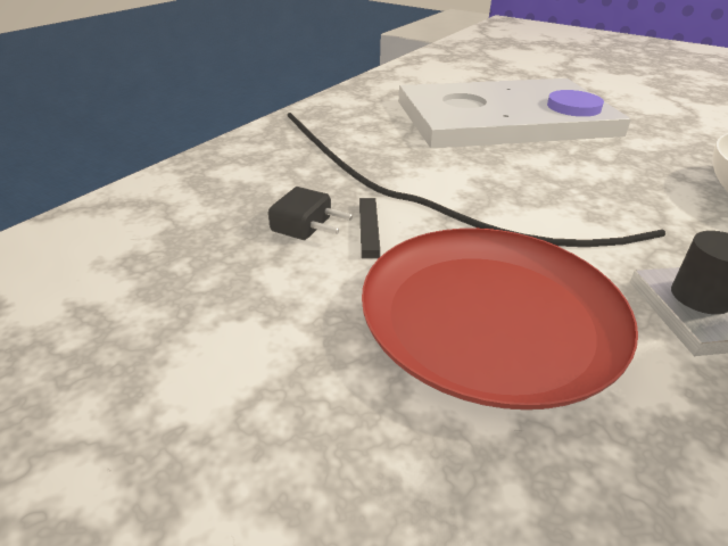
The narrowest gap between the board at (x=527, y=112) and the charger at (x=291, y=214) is 0.14 m.
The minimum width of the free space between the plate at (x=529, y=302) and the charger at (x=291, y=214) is 0.04 m.
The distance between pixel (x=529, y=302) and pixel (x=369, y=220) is 0.12 m.
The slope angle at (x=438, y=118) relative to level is 0 deg.
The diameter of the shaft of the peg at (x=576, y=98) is 0.05 m.
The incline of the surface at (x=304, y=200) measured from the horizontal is 0 deg.
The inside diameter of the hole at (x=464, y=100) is 0.04 m.
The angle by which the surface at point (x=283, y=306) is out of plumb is 90 deg.
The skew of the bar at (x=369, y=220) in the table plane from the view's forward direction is 2 deg.
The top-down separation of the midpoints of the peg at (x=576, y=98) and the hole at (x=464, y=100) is 0.10 m.
